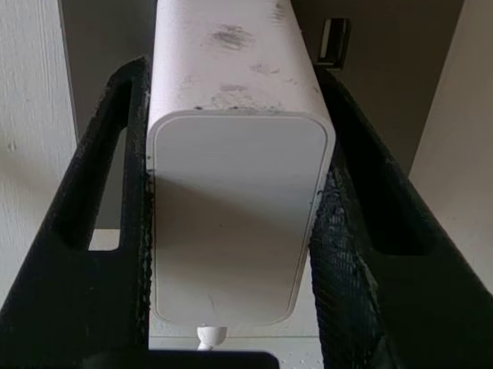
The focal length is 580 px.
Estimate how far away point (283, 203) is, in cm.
9.9
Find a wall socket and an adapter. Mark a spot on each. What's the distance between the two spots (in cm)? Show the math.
Wall socket: pixel (404, 24), depth: about 12.7 cm
Adapter: pixel (238, 165), depth: about 9.4 cm
Gap across the image: about 4.9 cm
Depth gap = 12.7 - 9.4 = 3.3 cm
Total distance = sqrt(gap across the image^2 + depth gap^2) = sqrt(4.9^2 + 3.3^2) = 5.9 cm
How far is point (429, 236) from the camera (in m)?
0.081
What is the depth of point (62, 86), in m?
0.150
